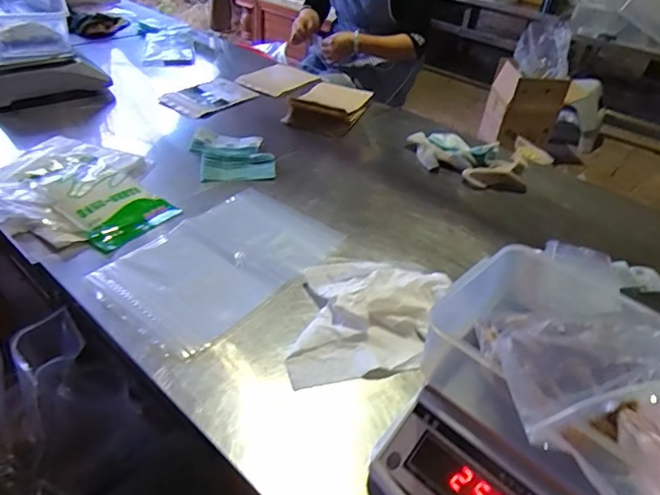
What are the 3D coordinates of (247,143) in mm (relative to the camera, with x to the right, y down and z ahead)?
(-187, -235, 1095)

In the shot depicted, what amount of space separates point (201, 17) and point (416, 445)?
8.567ft

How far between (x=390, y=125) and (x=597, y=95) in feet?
5.222

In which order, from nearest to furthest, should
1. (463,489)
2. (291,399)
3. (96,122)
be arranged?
1. (463,489)
2. (291,399)
3. (96,122)

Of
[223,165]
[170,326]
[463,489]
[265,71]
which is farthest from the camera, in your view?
[265,71]

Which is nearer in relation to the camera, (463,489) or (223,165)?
(463,489)

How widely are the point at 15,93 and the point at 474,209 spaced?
3.293 ft

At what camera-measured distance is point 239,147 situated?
1080 mm

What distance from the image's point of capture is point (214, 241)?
83.3 cm

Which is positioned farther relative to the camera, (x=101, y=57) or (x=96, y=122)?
(x=101, y=57)

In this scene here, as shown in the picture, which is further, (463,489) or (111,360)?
(111,360)

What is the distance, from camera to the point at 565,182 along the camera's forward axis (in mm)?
1057

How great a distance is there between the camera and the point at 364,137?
4.496 ft

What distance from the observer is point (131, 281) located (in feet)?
2.395

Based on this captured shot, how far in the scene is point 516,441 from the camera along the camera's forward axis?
47.3 cm

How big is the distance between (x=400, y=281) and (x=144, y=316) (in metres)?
0.382

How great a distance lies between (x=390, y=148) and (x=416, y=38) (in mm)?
438

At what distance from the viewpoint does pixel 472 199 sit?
3.416 feet

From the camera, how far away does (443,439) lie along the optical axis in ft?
1.637

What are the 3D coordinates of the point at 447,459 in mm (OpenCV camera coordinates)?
(119, 215, 490)

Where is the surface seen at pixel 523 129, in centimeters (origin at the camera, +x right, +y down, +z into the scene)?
(80.3, -49.1, 201.6)

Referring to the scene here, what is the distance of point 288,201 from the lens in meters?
0.961

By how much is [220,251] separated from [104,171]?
0.290 metres
